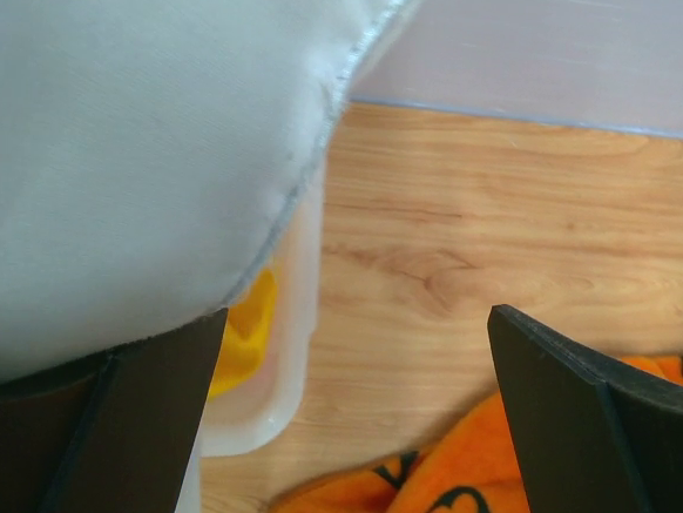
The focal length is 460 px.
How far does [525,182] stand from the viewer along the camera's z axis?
1.309 ft

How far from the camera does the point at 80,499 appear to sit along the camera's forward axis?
77 mm

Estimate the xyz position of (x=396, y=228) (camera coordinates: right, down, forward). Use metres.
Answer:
(0.045, -0.023, 0.374)

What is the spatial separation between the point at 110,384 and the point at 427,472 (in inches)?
11.13

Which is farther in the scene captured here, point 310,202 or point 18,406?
point 310,202

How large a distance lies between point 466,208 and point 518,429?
0.287m

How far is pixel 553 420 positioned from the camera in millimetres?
98

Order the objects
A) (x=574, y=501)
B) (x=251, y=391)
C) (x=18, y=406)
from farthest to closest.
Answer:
(x=251, y=391), (x=574, y=501), (x=18, y=406)

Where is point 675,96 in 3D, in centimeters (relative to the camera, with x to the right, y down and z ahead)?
(27.7, -13.3, 36.5)

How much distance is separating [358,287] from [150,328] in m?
0.268

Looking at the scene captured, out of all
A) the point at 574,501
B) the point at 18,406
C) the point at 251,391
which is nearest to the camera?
the point at 18,406

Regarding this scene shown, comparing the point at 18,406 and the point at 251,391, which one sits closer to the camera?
the point at 18,406

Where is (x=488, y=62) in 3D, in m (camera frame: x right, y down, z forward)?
(0.109, -0.144, 0.333)

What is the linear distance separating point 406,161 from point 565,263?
0.163m

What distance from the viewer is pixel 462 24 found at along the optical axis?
29.6cm

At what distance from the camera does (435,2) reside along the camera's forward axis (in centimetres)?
27.8

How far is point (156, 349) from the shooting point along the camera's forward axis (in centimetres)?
10.3

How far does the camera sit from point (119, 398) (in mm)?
87

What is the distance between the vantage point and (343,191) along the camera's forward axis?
1.227 ft

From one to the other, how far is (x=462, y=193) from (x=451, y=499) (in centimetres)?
23.7

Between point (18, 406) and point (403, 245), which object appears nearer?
point (18, 406)

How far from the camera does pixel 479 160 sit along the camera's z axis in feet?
1.302

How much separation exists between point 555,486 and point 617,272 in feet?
1.176
